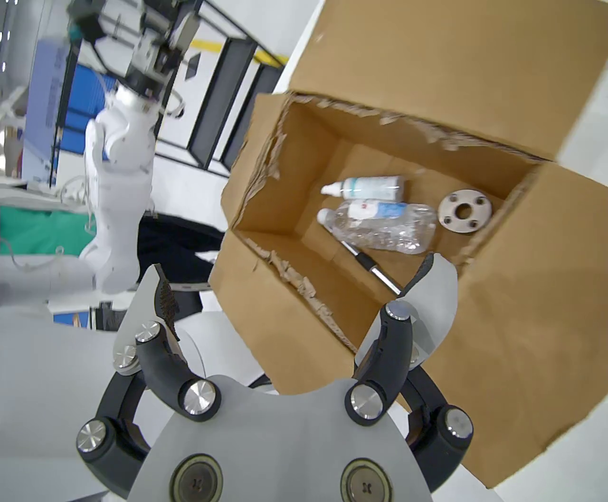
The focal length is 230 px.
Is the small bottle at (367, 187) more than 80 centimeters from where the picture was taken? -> No.
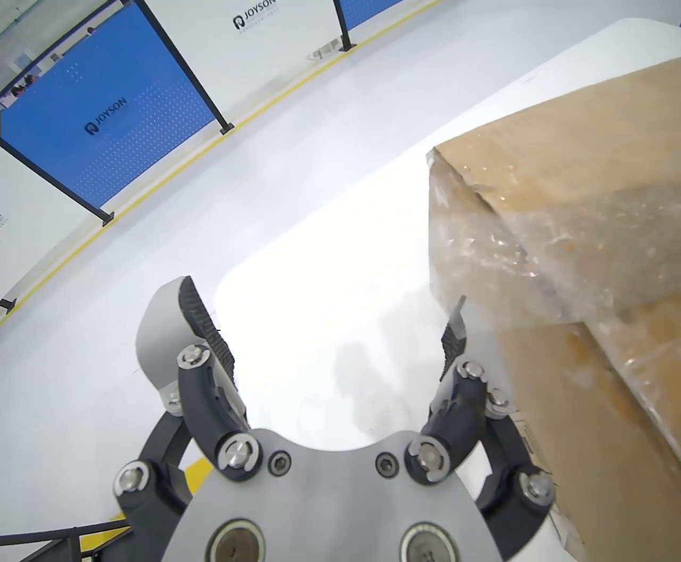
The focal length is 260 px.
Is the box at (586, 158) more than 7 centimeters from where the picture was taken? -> Yes.
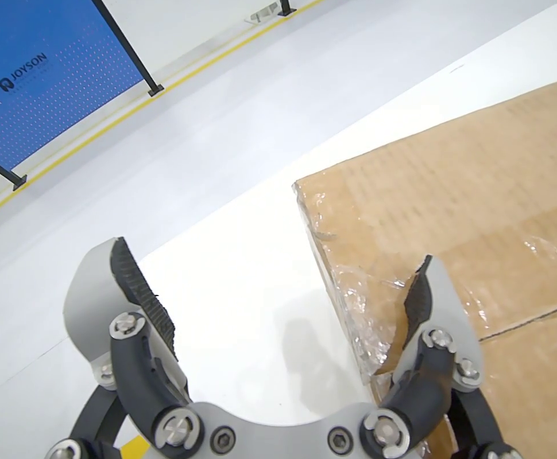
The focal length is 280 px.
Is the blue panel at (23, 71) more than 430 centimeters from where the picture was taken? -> No.
